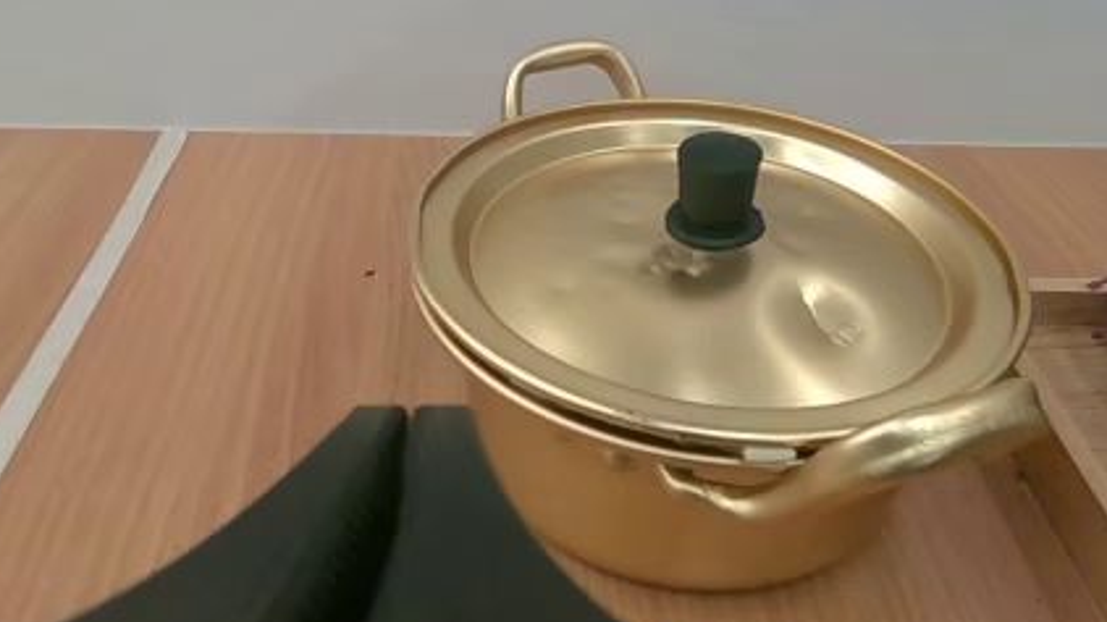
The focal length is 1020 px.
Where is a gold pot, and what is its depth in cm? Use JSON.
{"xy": [725, 355], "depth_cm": 24.6}
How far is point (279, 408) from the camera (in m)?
0.331
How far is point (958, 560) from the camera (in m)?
0.284
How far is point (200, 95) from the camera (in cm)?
48.8
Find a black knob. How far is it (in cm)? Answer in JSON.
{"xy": [714, 190], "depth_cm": 27.5}
